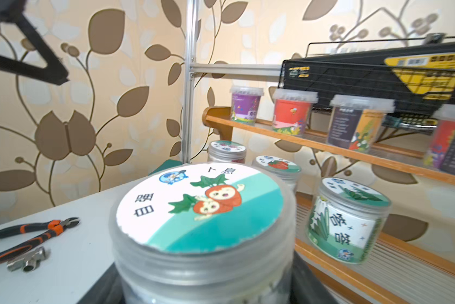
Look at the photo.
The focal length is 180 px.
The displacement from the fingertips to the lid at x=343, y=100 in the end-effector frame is 19 centimetres to the right, 4 centimetres up and 19 centimetres forward.
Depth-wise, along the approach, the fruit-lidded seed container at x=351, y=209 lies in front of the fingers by 12 centimetres.
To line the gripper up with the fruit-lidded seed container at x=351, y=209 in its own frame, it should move 19 centimetres to the right and 7 centimetres down.
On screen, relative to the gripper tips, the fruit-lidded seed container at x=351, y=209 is higher.
